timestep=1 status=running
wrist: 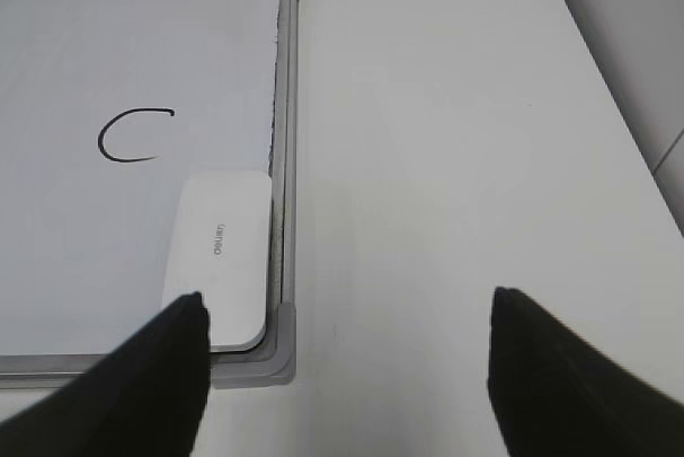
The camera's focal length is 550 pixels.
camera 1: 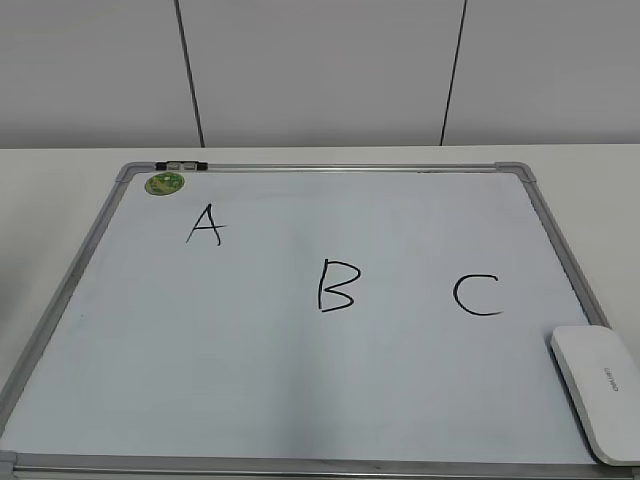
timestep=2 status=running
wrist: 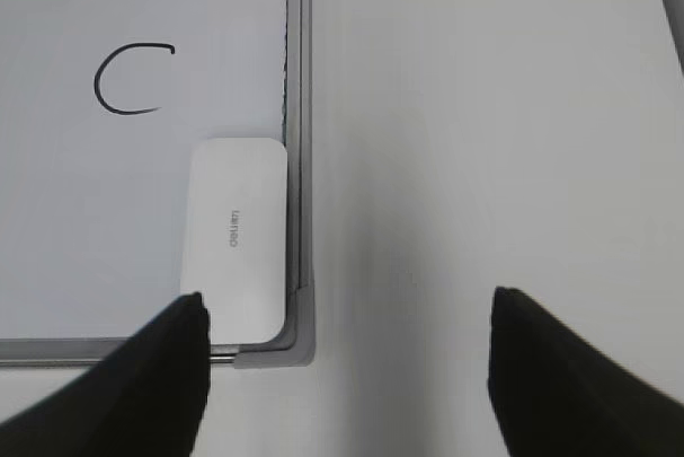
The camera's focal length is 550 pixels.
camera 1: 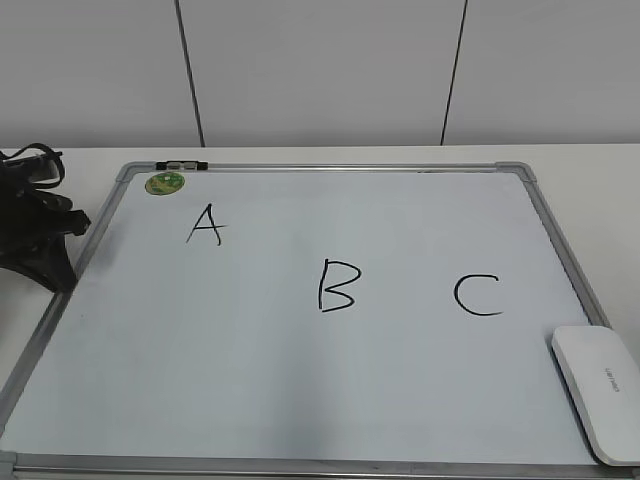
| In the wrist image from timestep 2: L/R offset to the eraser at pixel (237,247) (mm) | left: 65 |
